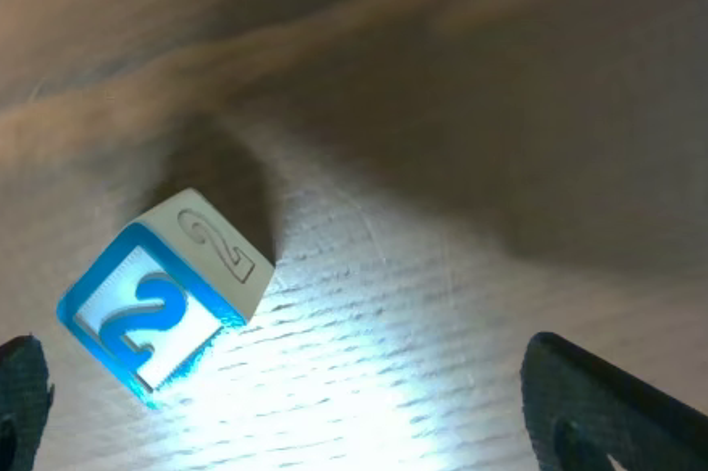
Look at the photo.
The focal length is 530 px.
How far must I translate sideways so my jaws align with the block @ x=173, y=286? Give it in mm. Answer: 19 to the left
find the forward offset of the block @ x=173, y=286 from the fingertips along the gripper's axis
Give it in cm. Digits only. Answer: 0.9
